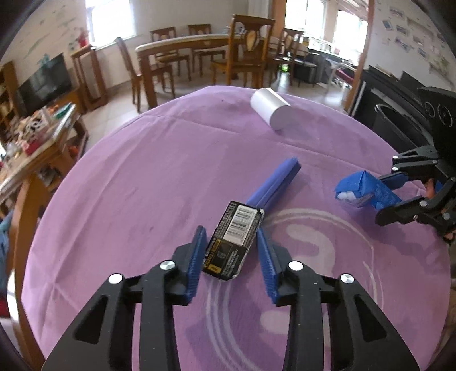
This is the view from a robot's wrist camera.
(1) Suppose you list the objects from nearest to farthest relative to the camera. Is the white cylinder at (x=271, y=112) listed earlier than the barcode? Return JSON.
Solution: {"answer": "no"}
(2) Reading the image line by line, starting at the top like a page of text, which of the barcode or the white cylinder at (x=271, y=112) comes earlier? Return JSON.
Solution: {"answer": "the white cylinder"}
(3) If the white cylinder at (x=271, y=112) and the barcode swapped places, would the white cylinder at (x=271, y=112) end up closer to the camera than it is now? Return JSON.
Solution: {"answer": "yes"}
